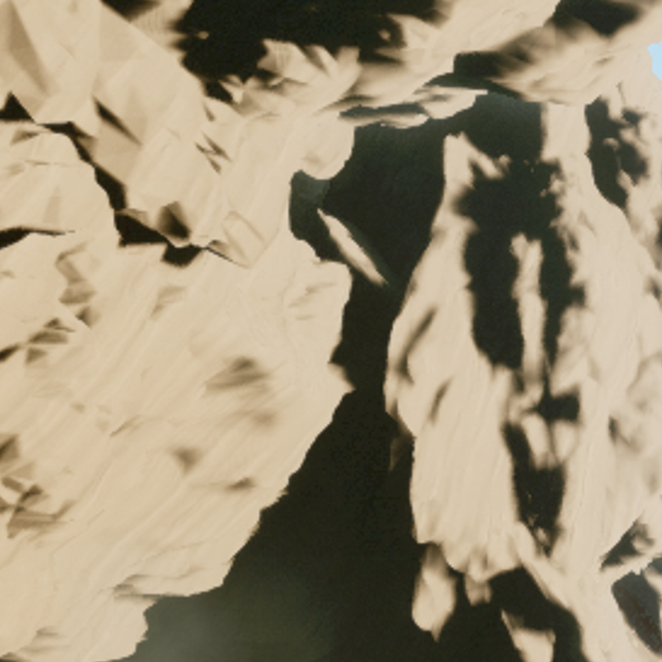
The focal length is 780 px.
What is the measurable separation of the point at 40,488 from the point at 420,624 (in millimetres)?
17723

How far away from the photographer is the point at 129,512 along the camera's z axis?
1034 inches

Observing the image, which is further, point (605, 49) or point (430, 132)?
point (430, 132)

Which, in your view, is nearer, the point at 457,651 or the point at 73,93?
the point at 73,93

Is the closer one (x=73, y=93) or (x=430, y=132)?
(x=73, y=93)

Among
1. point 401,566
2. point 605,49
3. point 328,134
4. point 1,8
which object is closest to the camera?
point 1,8

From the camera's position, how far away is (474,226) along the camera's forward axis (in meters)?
39.9

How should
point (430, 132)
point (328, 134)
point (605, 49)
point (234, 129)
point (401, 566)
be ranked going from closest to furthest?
point (234, 129), point (605, 49), point (401, 566), point (328, 134), point (430, 132)

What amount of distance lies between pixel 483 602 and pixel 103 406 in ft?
66.6

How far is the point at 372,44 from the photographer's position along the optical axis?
815 inches

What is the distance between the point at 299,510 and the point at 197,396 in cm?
1149

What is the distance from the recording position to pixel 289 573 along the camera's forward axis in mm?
33158

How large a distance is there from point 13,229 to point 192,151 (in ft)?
15.3

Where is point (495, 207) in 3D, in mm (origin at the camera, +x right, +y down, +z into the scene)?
(9160, -6779, 41231)

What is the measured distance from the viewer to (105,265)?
1852cm

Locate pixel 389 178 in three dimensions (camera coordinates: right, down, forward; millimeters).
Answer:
(3596, -8754, 44185)

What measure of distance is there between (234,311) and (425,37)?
1164cm

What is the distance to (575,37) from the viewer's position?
86.3ft

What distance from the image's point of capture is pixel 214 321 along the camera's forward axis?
21.5 metres

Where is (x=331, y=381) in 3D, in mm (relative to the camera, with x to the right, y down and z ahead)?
(240, 1981, 31234)

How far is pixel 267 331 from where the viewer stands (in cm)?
2866

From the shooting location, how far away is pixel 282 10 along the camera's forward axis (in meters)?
20.4

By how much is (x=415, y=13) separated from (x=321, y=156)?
16.6 m
